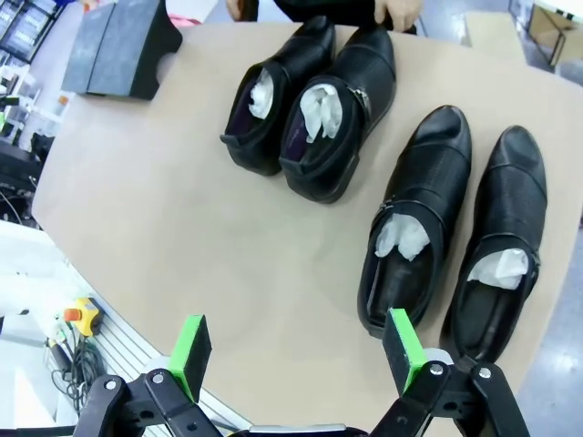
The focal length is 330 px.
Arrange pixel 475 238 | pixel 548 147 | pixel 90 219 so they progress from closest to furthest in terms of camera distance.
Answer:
pixel 475 238
pixel 548 147
pixel 90 219

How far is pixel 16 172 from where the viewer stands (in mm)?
2050

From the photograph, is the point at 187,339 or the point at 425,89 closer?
the point at 187,339

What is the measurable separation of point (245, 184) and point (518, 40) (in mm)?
1275

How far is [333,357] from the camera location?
0.375 m

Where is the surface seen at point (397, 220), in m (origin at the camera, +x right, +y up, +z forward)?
(0.099, 0.005, 0.299)

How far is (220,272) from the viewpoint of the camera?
462mm

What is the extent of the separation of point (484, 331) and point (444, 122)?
9.20 inches

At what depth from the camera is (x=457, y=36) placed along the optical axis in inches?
45.58

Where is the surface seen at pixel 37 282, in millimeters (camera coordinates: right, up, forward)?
(-702, -157, 719)

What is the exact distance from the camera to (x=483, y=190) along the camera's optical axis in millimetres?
312

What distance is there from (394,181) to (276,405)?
1.032 ft

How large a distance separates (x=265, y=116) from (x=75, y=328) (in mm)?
768

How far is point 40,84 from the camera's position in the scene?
9.707 ft

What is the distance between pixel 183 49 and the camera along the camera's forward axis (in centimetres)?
60.6

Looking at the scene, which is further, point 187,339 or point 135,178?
point 135,178

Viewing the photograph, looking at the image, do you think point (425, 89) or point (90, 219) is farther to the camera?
point (90, 219)

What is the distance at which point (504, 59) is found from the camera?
0.346 m

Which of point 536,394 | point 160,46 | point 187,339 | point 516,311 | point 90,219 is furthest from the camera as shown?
point 536,394

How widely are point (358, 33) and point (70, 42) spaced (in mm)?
4074

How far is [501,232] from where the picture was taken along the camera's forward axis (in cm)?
24.6

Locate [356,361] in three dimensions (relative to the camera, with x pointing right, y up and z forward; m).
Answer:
(0.077, -0.160, 0.364)

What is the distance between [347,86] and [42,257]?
6.649 ft
